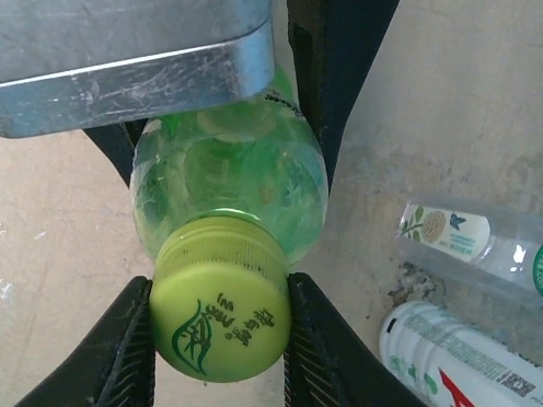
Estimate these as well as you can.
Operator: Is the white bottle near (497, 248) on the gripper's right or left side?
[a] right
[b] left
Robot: [a] right
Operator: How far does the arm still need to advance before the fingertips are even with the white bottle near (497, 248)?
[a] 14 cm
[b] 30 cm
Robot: [a] 14 cm
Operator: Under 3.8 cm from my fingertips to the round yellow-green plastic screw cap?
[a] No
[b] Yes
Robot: [b] Yes
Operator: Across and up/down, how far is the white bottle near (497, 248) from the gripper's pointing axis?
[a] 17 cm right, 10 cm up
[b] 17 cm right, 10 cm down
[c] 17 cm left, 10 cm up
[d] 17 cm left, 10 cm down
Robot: [b] 17 cm right, 10 cm down
